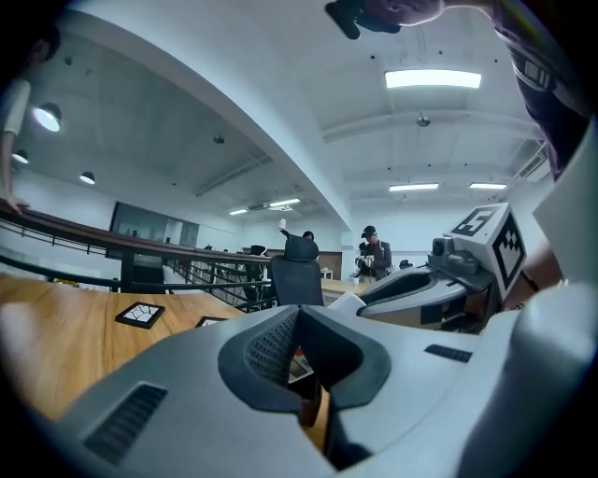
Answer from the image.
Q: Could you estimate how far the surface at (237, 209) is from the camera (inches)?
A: 225.4
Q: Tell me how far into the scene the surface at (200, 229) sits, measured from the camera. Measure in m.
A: 5.300
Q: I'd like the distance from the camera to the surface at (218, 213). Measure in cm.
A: 584.5
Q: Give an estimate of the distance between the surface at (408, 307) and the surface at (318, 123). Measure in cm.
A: 325.2
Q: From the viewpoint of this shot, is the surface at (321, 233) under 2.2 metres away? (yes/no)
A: no
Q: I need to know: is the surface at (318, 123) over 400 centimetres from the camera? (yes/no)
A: no
